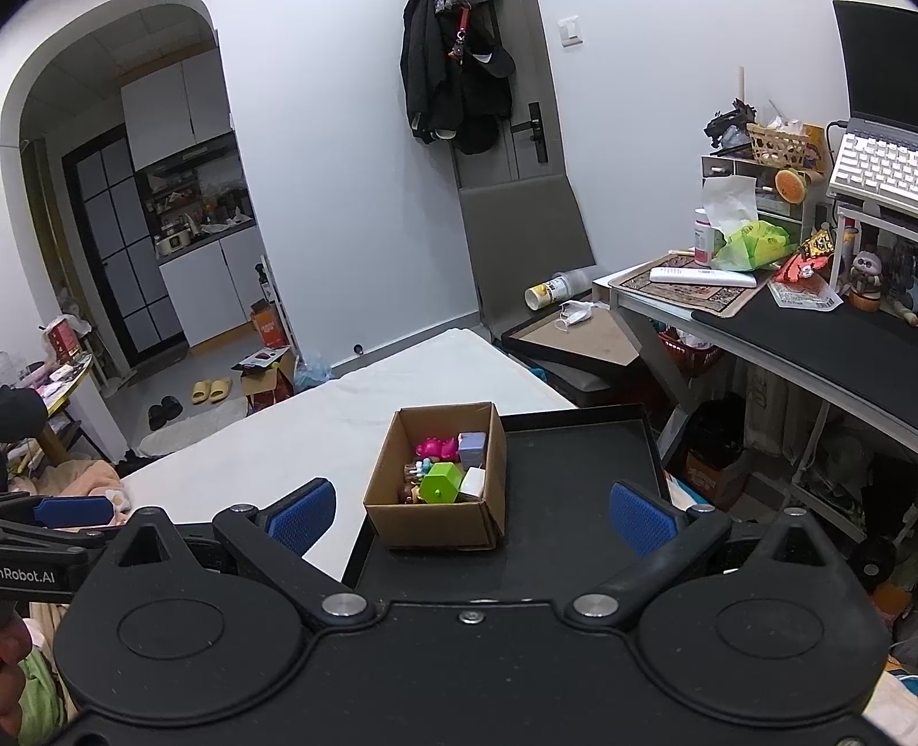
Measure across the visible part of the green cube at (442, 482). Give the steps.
Actual span ≈ 5.5 cm
Opposite edges: (420, 482), (461, 482)
Span in the image = 461 − 420 = 41 px
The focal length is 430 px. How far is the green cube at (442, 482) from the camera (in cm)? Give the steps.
Depth = focal length × actual span ÷ span in the image = 430 × 5.5 ÷ 41 = 57.7 cm
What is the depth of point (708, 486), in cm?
86.0
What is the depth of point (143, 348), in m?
2.743
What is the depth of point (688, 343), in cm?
79.5
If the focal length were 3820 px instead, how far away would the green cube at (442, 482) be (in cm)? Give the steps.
Depth = focal length × actual span ÷ span in the image = 3820 × 5.5 ÷ 41 = 512.4 cm
